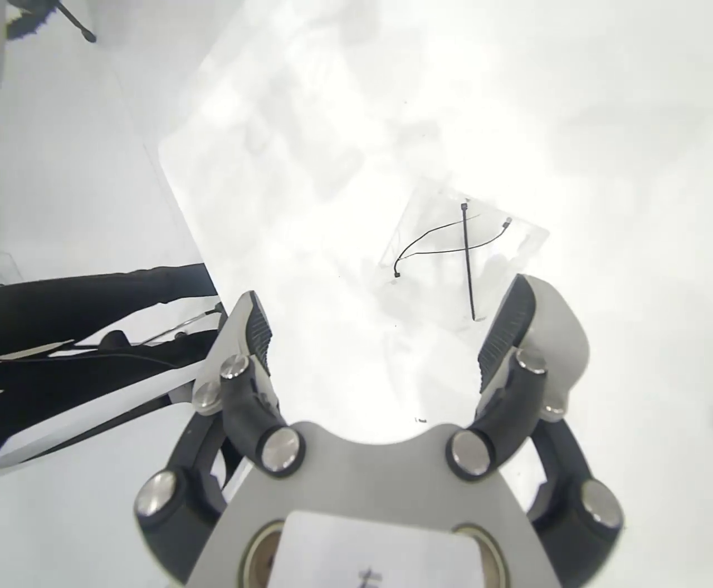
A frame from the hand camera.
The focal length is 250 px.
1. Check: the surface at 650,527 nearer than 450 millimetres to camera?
yes
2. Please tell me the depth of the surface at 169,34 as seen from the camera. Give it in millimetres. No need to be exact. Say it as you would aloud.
one thousand two hundred thirteen millimetres
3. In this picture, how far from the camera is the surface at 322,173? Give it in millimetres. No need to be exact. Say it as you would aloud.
two hundred fifty-four millimetres
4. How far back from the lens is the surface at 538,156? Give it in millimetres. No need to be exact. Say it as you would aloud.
one hundred eighty-three millimetres
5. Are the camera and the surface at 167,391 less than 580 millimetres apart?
yes
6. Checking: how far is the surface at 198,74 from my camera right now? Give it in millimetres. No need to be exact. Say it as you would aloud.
two hundred ninety-nine millimetres
